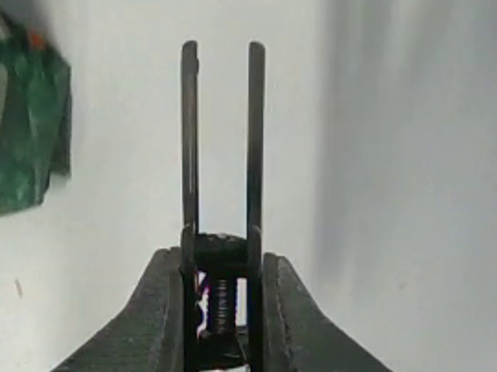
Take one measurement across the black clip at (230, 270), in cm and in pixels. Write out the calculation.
True size: about 1.4 cm
Edge pixels: (182, 270), (260, 270)
Size in pixels = 260 - 182 = 78 px
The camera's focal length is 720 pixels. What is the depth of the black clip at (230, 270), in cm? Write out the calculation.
Depth = focal length * true size / size in pixels = 720 * 1.4 / 78 = 12.9 cm
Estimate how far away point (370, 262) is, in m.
0.24
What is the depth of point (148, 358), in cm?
9.1
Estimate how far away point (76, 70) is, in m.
0.30
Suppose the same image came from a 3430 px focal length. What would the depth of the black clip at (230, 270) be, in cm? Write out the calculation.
Depth = focal length * true size / size in pixels = 3430 * 1.4 / 78 = 61.6 cm
